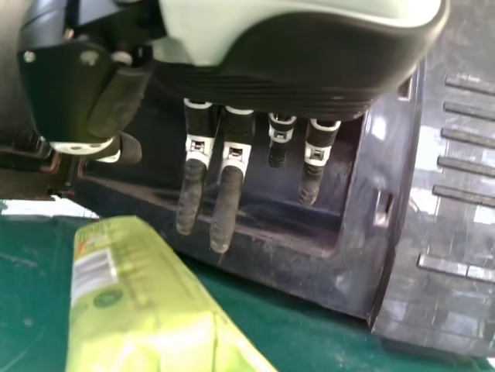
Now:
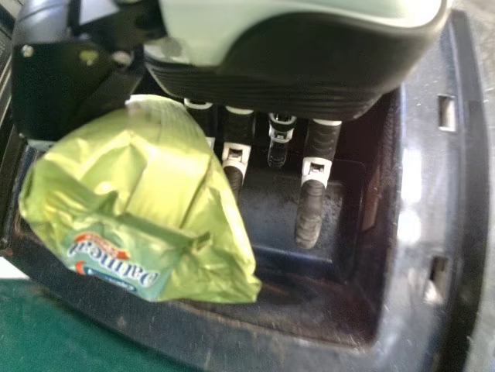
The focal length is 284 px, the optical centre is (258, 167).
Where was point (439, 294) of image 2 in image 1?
[387, 220]
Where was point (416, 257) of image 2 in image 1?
[368, 189]
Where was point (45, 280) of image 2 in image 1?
[103, 209]
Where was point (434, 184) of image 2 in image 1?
[386, 137]
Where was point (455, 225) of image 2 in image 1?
[400, 169]
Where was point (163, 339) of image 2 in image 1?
[191, 244]
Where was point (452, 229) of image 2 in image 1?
[397, 172]
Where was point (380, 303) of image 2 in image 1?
[341, 221]
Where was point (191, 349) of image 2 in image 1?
[209, 251]
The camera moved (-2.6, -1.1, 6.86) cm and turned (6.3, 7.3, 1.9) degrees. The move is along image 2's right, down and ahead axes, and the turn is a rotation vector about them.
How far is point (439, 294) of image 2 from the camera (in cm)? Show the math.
Same point in image 1: (387, 220)
Lens distortion: too large to triangulate
Depth by eye ≈ 11.4 cm
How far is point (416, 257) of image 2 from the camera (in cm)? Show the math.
Same point in image 1: (368, 189)
Lens distortion: too large to triangulate
Depth by eye ≈ 12.3 cm
